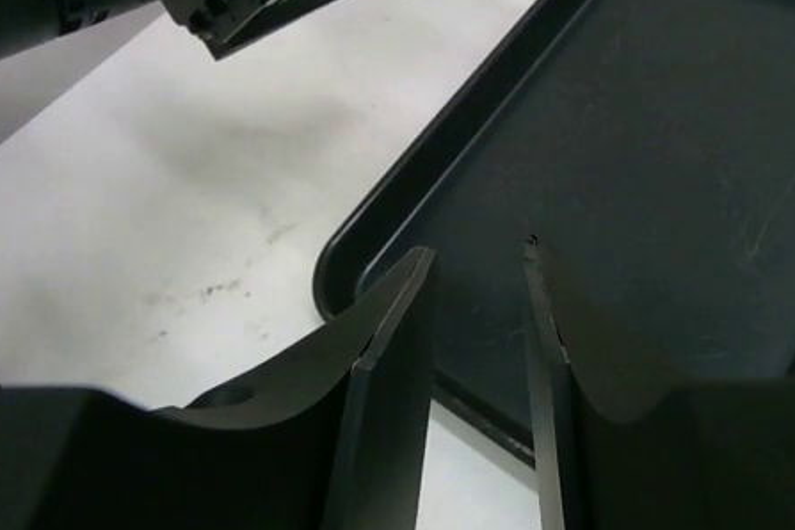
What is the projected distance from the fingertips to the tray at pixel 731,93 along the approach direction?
about 20.8 centimetres
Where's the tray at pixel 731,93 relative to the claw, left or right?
right
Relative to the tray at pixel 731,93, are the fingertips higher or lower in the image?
lower
